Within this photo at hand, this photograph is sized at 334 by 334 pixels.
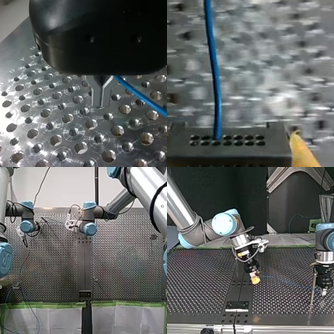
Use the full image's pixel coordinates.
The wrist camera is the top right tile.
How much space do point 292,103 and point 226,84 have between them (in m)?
0.05

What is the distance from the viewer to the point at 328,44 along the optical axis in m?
0.27

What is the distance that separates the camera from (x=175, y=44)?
0.24 metres

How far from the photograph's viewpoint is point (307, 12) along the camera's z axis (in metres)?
0.26

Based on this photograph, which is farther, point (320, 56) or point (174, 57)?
point (320, 56)

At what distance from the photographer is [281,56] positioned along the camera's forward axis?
25.7cm

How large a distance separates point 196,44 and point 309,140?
0.10 m

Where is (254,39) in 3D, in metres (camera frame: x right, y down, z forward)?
(0.003, -0.030, 0.252)

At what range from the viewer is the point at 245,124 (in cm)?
24.8

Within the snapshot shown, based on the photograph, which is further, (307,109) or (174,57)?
(307,109)

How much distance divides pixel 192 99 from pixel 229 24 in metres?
0.06

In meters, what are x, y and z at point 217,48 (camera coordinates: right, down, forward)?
(-0.023, -0.024, 0.246)

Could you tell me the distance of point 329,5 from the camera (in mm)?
267

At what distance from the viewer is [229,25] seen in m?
0.25

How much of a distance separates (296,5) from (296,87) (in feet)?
0.19

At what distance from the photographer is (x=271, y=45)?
255 millimetres

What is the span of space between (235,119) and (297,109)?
4.5cm

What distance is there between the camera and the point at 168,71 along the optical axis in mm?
238

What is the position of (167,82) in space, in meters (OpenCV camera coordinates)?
(-0.055, 0.000, 0.237)

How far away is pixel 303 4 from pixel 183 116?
0.12m
